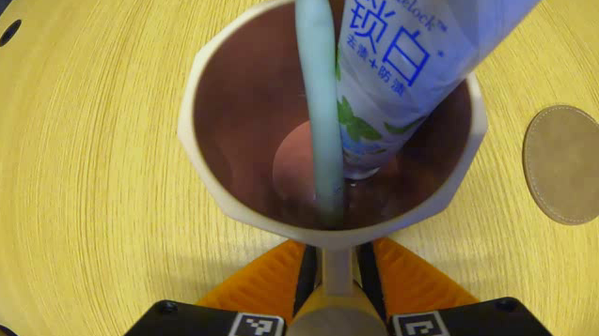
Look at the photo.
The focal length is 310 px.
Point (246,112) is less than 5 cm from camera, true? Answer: no
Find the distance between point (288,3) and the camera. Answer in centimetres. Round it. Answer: 9 cm
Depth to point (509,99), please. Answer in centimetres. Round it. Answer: 17 cm
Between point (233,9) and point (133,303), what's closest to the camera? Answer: point (133,303)
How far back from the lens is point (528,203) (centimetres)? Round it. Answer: 15 cm
